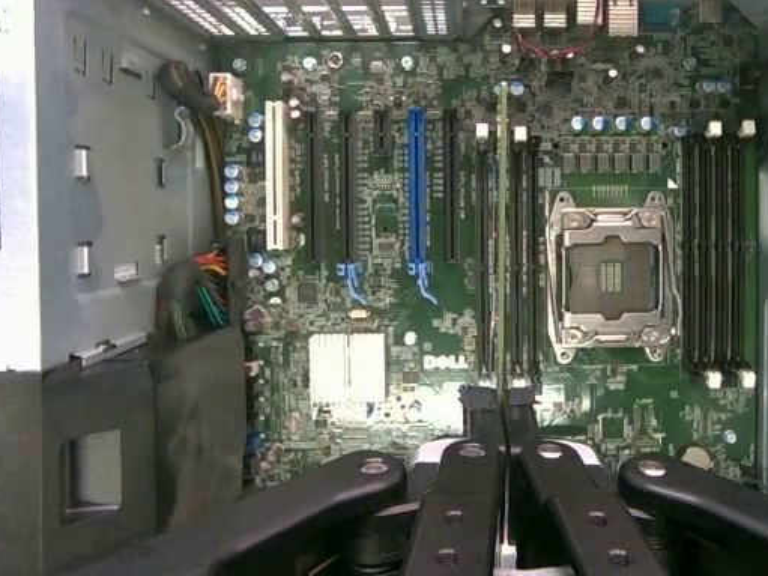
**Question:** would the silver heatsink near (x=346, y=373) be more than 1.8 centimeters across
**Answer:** Yes.

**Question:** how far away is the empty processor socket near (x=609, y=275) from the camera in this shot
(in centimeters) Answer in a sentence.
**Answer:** The distance between the lens and the empty processor socket near (x=609, y=275) is 35.6 centimeters.

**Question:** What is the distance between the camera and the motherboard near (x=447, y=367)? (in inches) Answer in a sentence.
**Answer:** From the lens, the motherboard near (x=447, y=367) is about 14.1 inches away.

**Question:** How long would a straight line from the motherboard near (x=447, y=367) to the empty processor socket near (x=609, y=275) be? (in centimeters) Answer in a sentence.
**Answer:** The straight-line distance between the motherboard near (x=447, y=367) and the empty processor socket near (x=609, y=275) is 11.2 centimeters.

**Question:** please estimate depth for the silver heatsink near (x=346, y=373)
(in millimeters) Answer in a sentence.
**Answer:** The range from the camera to the silver heatsink near (x=346, y=373) is 348 millimeters.

